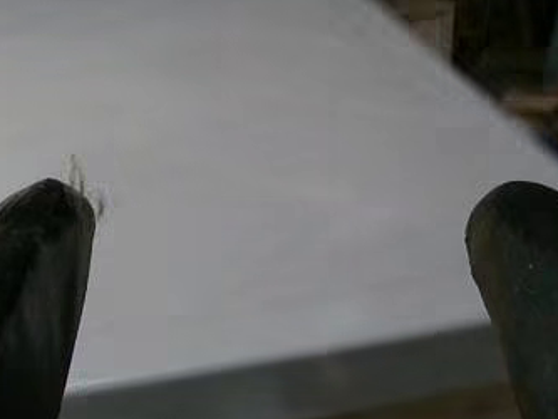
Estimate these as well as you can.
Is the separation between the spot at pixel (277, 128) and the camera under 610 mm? yes
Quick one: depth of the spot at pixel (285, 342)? The depth is 29.4 cm.
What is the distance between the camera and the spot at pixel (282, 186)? It's roughly 39.5 cm from the lens.
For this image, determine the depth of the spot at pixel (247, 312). The depth is 31.0 cm.
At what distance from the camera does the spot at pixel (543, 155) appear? 41.5 cm from the camera.
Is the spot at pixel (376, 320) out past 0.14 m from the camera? yes
